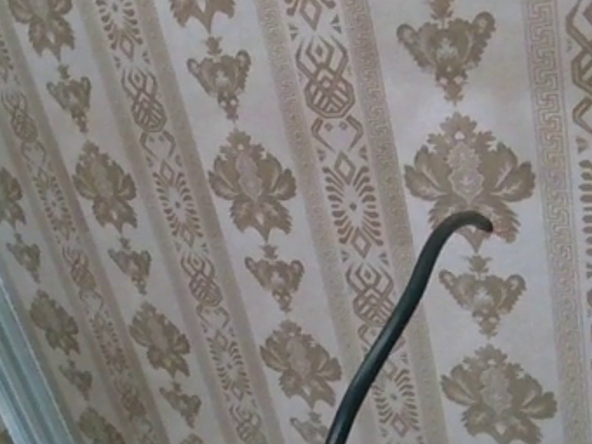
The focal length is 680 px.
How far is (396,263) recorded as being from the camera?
0.40 m

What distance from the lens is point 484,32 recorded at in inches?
12.32

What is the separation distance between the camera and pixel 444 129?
0.34 m

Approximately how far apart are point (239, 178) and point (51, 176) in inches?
7.60

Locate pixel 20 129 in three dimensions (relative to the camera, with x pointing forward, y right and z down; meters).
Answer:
(0.538, -0.218, -0.073)

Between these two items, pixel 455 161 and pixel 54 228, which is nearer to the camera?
pixel 455 161

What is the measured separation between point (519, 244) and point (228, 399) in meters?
0.29

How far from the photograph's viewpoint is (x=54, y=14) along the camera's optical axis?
1.511 ft

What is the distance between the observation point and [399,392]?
436 millimetres

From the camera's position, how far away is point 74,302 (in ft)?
1.99

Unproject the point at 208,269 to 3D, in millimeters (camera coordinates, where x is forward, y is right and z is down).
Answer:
(487, -63, 34)

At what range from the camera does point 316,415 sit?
491 mm

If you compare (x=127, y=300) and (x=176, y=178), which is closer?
(x=176, y=178)

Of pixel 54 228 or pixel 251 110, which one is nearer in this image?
pixel 251 110

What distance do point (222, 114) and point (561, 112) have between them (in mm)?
200

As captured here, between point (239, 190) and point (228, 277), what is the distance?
0.238 ft

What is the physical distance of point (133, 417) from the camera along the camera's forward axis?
0.64 meters
